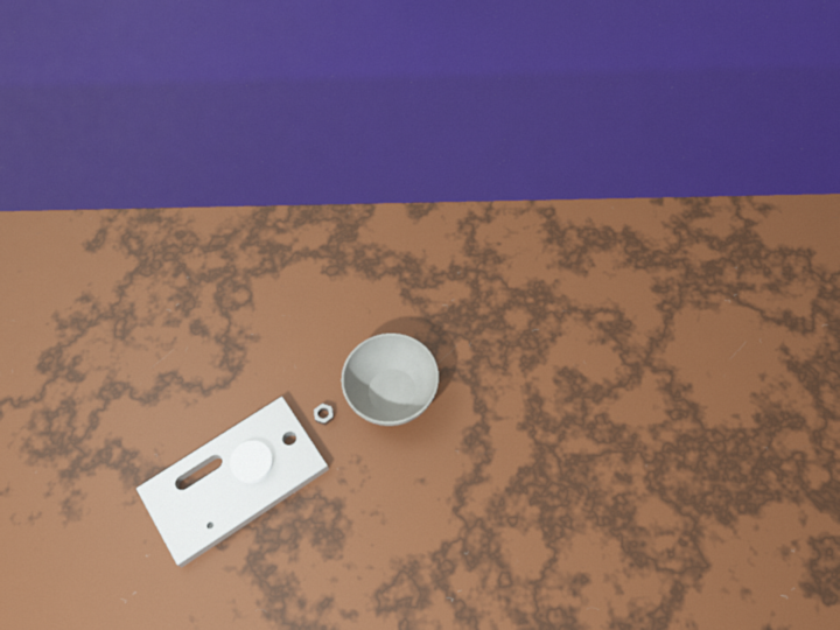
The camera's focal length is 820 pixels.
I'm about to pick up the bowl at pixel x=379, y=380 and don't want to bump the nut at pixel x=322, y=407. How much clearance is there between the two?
0.022 meters.
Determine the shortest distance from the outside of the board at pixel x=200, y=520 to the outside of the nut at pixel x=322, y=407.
0.014 meters.
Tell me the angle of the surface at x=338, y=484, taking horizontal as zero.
0°.
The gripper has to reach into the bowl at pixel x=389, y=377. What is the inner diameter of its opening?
0.083 meters.
